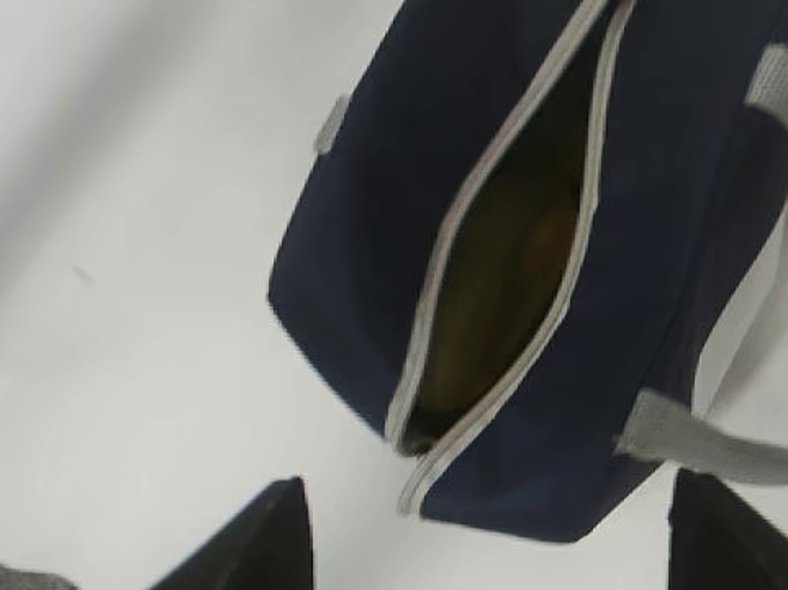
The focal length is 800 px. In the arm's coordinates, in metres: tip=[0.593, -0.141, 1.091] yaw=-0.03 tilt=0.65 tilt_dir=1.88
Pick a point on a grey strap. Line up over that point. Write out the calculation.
Grey strap: at (664, 433)
Spot straight below the gripper: (589, 518)
Offset right in the image: about 0.025 m
Offset up in the image: about 0.026 m
Image right, in the arm's axes = (cos(yaw), sin(yaw)) = (cos(-0.03), sin(-0.03)) = (1.000, -0.030)
Image up, in the arm's axes = (-sin(yaw), cos(yaw)) = (0.030, 1.000)
Move = offset right * image right + offset up * image up = 0.025 * (1.000, -0.030) + 0.026 * (0.030, 1.000) = (0.026, 0.025) m
New position = tip + move = (0.593, -0.141) + (0.026, 0.025) = (0.619, -0.116) m
Length of the move = sqrt(0.026^2 + 0.025^2) = 0.036 m
Lined up before the move (within 0.02 m)? 0.036 >= 0.02, so no
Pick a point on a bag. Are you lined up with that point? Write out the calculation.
Bag: at (577, 271)
Spot straight below the gripper: (589, 518)
Offset right in the image: about -0.001 m
Offset up in the image: about 0.082 m
Image right, in the arm's axes = (cos(yaw), sin(yaw)) = (cos(-0.03), sin(-0.03)) = (1.000, -0.030)
Image up, in the arm's axes = (-sin(yaw), cos(yaw)) = (0.030, 1.000)
Move = offset right * image right + offset up * image up = -0.001 * (1.000, -0.030) + 0.082 * (0.030, 1.000) = (0.001, 0.082) m
New position = tip + move = (0.593, -0.141) + (0.001, 0.082) = (0.594, -0.059) m
Length of the move = sqrt(0.001^2 + 0.082^2) = 0.082 m
Lined up (within 0.02 m)? 0.082 >= 0.02, so no
